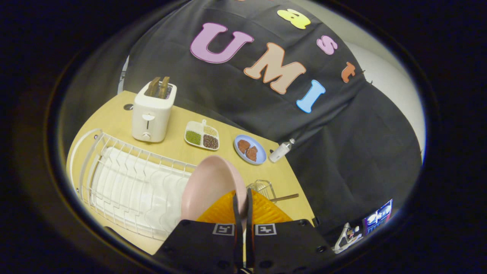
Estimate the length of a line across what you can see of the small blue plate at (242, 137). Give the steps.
Actual size: about 22.4 cm
Edge pixels: (235, 138), (264, 162)
Apparent size = sqrt((264 - 235)^2 + (162 - 138)^2) = 38 px
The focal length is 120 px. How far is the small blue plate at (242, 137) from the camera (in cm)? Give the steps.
Depth = focal length * actual size / apparent size = 120 * 22.4 / 38 = 70.7 cm
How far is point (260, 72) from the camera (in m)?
0.720
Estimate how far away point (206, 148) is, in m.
0.531
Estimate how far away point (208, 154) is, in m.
0.526
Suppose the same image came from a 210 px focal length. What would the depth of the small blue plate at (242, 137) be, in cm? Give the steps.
Depth = focal length * actual size / apparent size = 210 * 22.4 / 38 = 123.8 cm
